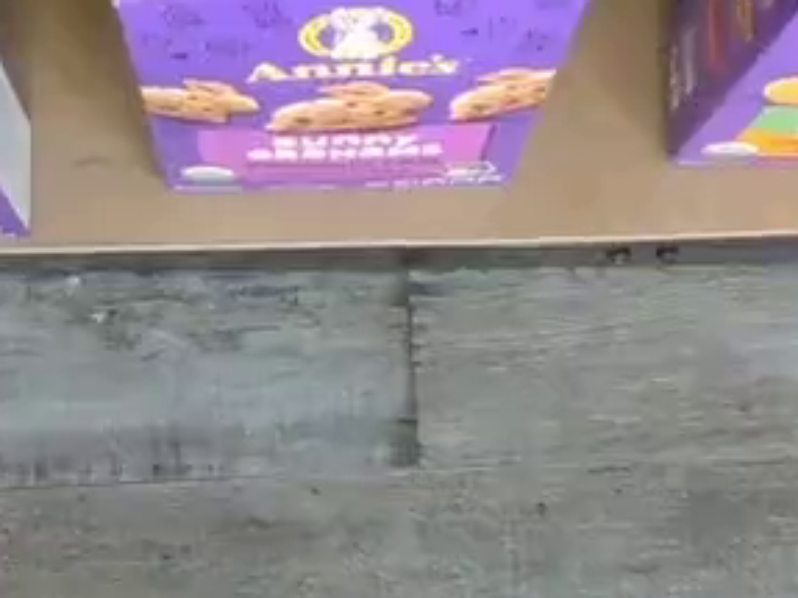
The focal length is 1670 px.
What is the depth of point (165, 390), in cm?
73.5
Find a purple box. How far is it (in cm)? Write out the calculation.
Position in the image: (351, 12)
Edge pixels: (123, 17), (582, 9)
Size in the image = sqrt((582 - 123)^2 + (17 - 9)^2) = 459 px
True size ≈ 13.6 cm
Depth = focal length * true size / size in the image = 1670 * 13.6 / 459 = 49.5 cm
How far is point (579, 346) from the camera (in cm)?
74.7
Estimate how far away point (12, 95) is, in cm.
61.8
